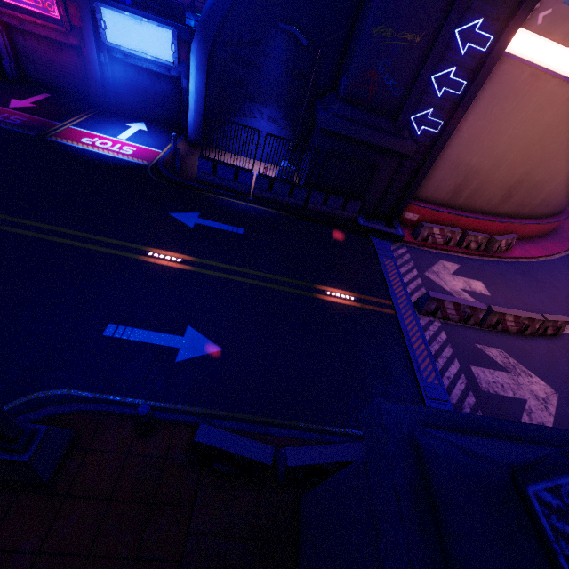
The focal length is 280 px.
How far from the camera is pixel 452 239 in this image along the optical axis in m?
15.1

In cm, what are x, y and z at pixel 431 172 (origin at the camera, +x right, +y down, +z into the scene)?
(743, -563, 1436)

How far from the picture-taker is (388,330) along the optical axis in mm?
9828

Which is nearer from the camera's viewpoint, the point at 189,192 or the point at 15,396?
the point at 15,396

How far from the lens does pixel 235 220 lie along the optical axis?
12.1m

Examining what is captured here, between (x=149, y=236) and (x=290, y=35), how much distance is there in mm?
11025

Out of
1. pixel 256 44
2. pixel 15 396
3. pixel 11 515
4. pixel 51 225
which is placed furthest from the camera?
pixel 256 44

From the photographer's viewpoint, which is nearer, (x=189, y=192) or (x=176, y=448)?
(x=176, y=448)

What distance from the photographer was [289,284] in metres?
10.2

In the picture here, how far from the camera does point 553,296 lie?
14789 mm

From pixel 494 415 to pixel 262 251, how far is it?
9.20m

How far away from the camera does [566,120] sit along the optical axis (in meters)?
13.2

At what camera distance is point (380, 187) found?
1386 cm

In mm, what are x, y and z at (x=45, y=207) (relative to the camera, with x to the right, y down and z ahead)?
(-8083, -2604, 9633)

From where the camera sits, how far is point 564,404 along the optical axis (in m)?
9.55

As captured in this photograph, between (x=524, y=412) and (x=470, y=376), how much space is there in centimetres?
176

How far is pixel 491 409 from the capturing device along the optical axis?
339 inches

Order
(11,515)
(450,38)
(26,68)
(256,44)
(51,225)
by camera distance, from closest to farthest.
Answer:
(11,515) < (51,225) < (450,38) < (256,44) < (26,68)

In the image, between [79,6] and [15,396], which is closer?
[15,396]

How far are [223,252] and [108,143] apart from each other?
9.07 metres

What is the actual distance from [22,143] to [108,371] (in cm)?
1178

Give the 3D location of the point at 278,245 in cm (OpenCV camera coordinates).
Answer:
(-24, -157, 1159)

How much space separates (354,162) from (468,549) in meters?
13.5
